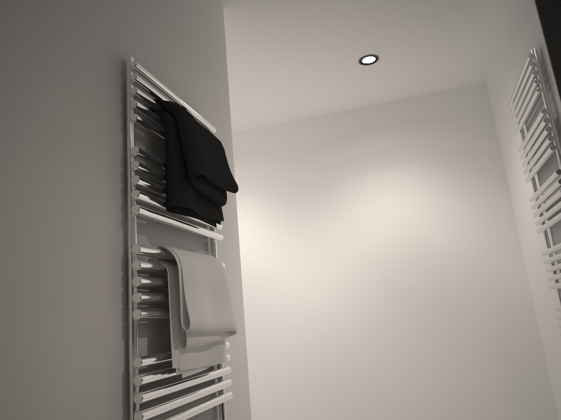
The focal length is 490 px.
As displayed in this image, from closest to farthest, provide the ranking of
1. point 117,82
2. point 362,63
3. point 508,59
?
point 117,82
point 508,59
point 362,63

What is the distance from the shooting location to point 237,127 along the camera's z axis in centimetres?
328

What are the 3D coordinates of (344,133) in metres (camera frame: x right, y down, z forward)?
(0.41, -0.39, 3.13)

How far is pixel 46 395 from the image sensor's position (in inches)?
31.5

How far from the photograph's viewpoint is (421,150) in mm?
2963

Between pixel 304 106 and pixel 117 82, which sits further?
pixel 304 106

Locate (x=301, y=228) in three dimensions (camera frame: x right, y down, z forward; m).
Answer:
(0.13, 0.22, 3.07)

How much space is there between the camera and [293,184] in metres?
3.15

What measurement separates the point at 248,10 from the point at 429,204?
155 cm

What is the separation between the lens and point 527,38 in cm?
194

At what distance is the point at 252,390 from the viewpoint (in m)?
2.94

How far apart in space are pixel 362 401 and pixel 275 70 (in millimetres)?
1907

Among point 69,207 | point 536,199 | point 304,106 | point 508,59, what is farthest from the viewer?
point 304,106

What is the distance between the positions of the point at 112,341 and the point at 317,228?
2135 mm

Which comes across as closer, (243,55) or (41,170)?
(41,170)

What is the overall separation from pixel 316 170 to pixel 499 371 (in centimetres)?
154

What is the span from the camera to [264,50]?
2.38m

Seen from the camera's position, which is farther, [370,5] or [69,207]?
[370,5]

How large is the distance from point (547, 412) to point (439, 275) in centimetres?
85

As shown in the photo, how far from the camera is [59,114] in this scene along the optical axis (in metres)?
0.94

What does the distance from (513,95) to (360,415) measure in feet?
6.15

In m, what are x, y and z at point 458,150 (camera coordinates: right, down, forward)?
(1.06, -0.26, 2.90)

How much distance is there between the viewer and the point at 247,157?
3286 millimetres
